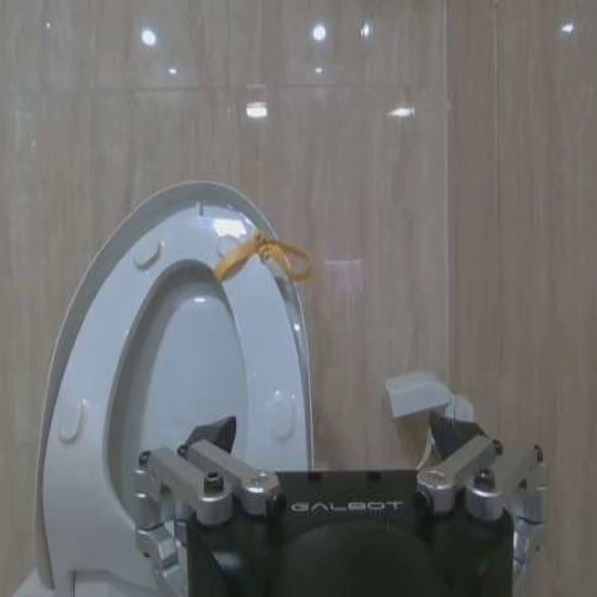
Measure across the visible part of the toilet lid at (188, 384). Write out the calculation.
Physical size ≈ 38.3 cm
Endpoints: (49, 384), (309, 384)
Size in the image = 309 - 49 = 260 px
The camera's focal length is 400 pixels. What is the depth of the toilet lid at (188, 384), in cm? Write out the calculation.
Distance = focal length × physical size / size in the image = 400 × 38.3 / 260 = 58.9 cm
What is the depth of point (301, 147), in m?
0.895
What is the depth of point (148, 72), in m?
0.893
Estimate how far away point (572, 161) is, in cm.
44.4
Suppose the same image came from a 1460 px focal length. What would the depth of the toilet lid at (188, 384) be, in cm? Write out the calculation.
Distance = focal length × physical size / size in the image = 1460 × 38.3 / 260 = 215.1 cm
